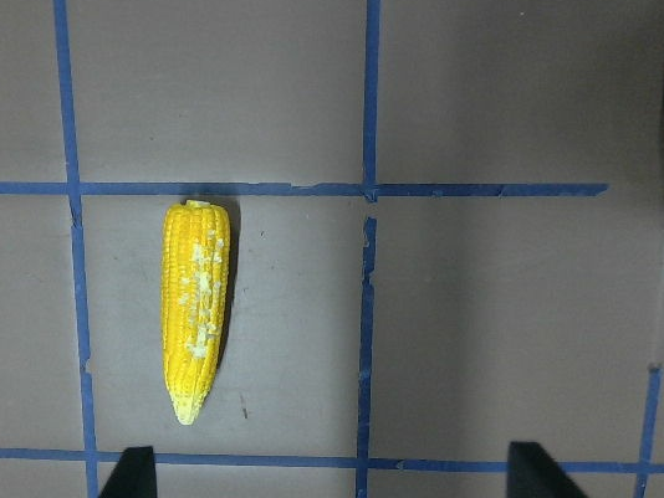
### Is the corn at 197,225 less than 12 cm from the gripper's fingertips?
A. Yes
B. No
B

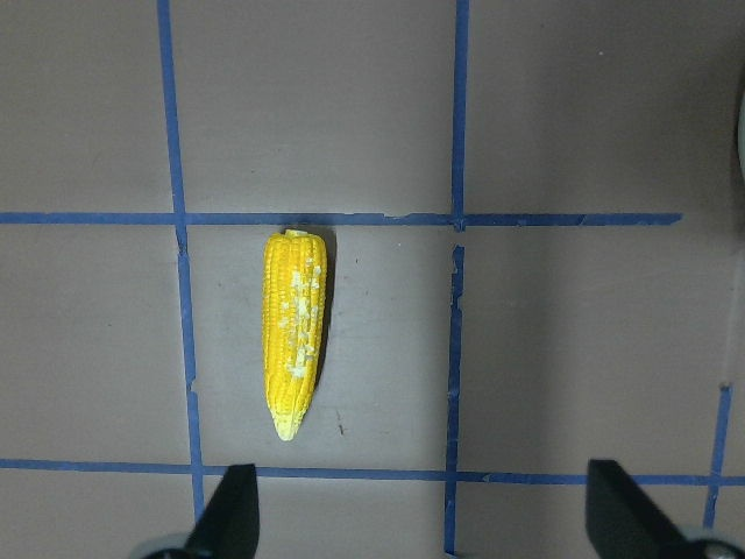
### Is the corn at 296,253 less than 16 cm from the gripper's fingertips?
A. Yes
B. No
B

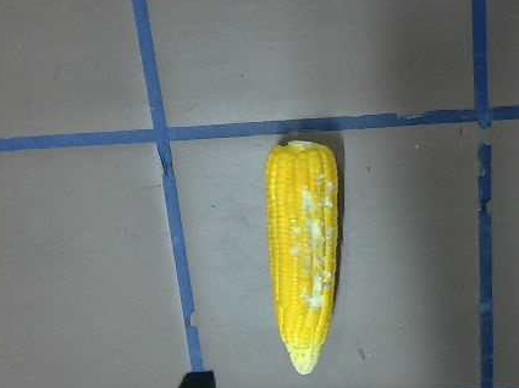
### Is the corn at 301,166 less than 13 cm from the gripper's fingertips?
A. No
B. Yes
A

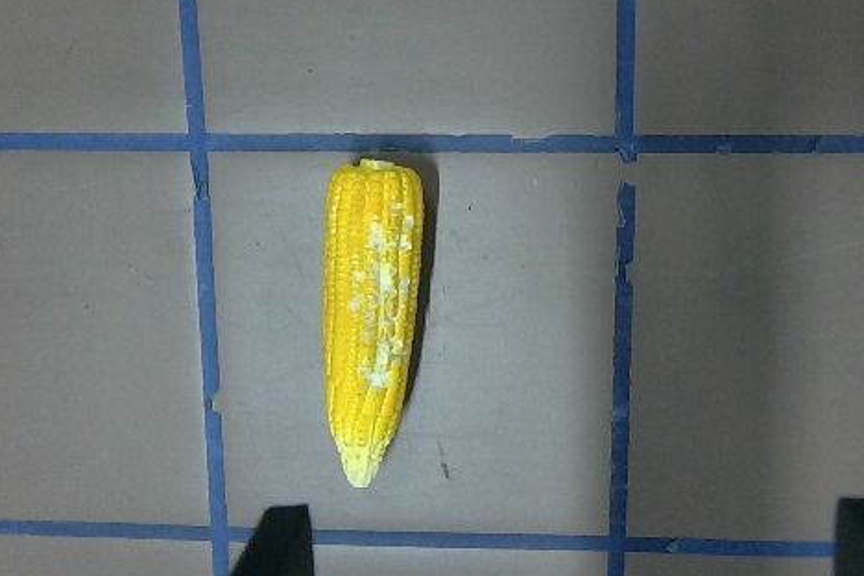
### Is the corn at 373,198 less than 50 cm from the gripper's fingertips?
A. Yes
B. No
A

